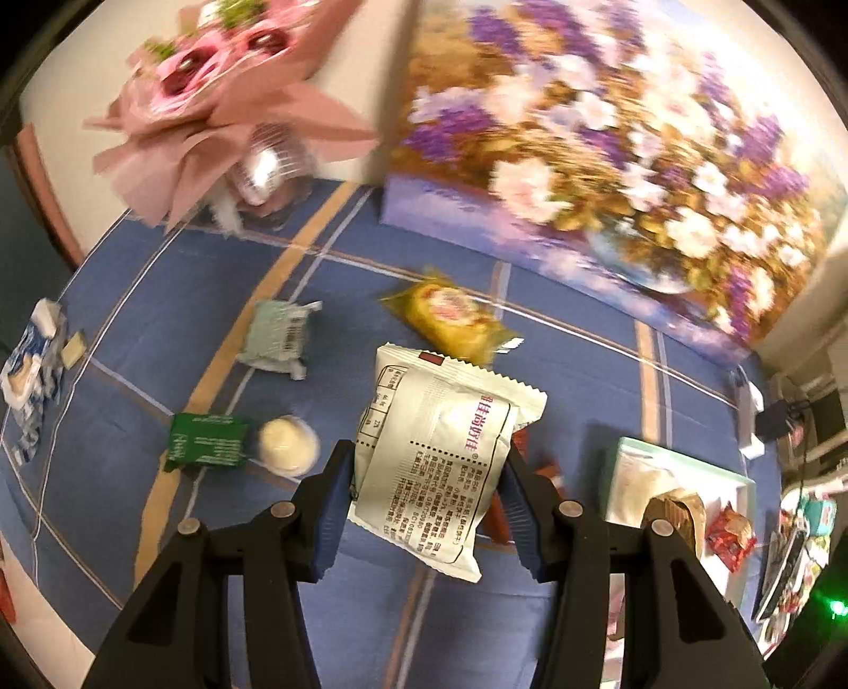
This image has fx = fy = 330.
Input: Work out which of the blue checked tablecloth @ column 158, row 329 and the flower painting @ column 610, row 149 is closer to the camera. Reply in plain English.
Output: In this photo, of the blue checked tablecloth @ column 158, row 329 and the flower painting @ column 610, row 149, the one closer to the camera is the flower painting.
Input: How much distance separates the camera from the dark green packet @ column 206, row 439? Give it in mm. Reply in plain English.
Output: Relative to the camera, the dark green packet @ column 206, row 439 sits at a depth of 207 mm.
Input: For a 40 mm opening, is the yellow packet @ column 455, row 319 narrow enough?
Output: No
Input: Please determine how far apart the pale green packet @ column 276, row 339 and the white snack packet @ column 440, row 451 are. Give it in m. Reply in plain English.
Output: The pale green packet @ column 276, row 339 and the white snack packet @ column 440, row 451 are 0.21 m apart.
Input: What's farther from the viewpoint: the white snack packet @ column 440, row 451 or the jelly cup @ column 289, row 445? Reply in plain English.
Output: In this photo, of the white snack packet @ column 440, row 451 and the jelly cup @ column 289, row 445, the more distant one is the jelly cup.
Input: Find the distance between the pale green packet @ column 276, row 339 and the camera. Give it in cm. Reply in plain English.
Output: The pale green packet @ column 276, row 339 lies at roughly 25 cm from the camera.
